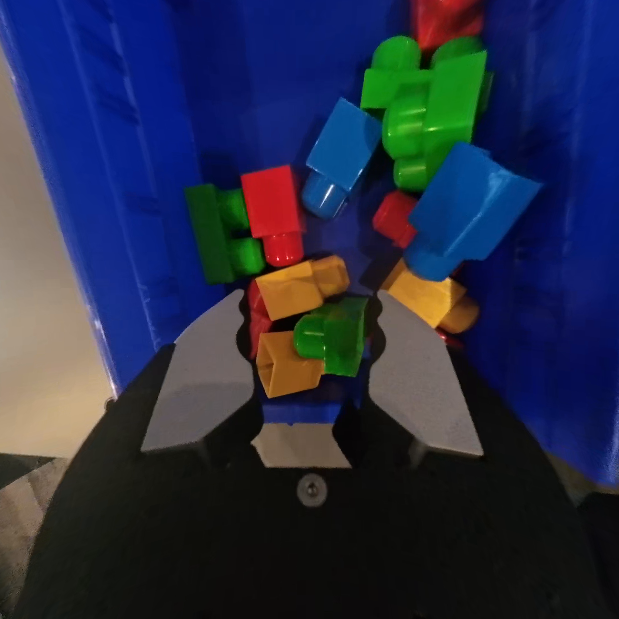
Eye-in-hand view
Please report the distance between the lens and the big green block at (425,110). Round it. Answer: Estimated at 11cm.
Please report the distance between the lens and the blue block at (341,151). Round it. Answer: Estimated at 15cm.
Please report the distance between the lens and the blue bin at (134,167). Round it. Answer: Estimated at 14cm.
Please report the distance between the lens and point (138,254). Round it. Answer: Estimated at 14cm.
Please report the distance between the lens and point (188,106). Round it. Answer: Estimated at 18cm.
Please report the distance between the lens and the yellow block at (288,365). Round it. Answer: Estimated at 17cm.
